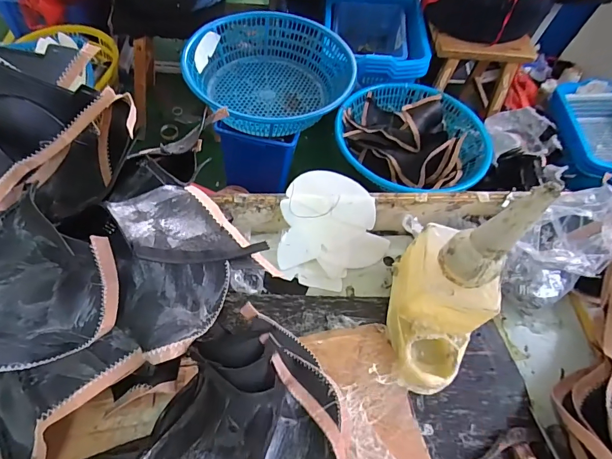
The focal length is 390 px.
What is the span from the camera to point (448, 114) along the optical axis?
1595mm

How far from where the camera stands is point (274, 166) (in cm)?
129.0

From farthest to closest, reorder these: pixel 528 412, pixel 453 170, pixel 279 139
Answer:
1. pixel 453 170
2. pixel 279 139
3. pixel 528 412

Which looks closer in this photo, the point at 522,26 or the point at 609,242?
the point at 609,242

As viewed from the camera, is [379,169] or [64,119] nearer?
[64,119]

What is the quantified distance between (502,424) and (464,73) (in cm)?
190.5

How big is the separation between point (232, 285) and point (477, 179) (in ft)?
3.420

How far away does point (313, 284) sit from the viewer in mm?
638

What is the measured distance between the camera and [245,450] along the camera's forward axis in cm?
43.9

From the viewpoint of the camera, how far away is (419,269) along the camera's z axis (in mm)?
538

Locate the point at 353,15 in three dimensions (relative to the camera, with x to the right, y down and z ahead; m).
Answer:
(0.188, -0.885, 1.642)

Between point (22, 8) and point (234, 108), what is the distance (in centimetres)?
115.6

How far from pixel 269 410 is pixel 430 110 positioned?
1236mm

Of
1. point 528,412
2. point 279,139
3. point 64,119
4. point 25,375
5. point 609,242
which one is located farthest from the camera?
point 279,139

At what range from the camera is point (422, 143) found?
4.505 feet

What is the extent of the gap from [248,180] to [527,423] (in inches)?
40.19

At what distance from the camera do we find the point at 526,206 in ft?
1.442

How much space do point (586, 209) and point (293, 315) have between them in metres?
0.411

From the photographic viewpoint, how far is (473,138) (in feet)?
4.813

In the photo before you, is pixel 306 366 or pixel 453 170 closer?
pixel 306 366

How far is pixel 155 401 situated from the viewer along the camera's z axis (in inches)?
19.11

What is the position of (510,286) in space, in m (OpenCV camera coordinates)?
(0.306, 0.086, 0.628)

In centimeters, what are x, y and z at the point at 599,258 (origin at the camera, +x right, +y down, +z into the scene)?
(34.4, 3.5, 50.2)
